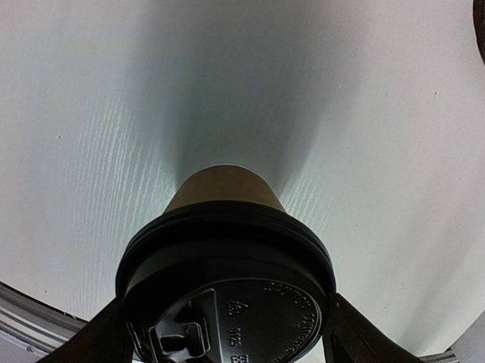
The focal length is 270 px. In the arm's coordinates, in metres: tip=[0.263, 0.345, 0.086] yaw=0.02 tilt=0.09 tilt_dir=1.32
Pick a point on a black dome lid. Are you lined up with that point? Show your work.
Black dome lid: pixel (228, 276)
Going straight down, the gripper lands at: (228, 312)
Error right in the picture ≈ 0.000 m
Error up in the picture ≈ 0.028 m
Picture right, in the arm's axes = (cos(yaw), sin(yaw)) = (cos(0.02), sin(0.02)) = (1.000, 0.020)
Picture up, in the arm's axes = (-sin(yaw), cos(yaw)) = (-0.020, 1.000)
Move = error right * picture right + error up * picture up = 0.000 * (1.000, 0.020) + 0.028 * (-0.020, 1.000) = (-0.001, 0.028) m
New position = tip + move = (0.263, 0.345) + (-0.001, 0.028) = (0.262, 0.373) m
Distance to move = sqrt((-0.001)^2 + 0.028^2) = 0.028 m
Lined up (within 0.02 m)? 0.028 >= 0.02, so no
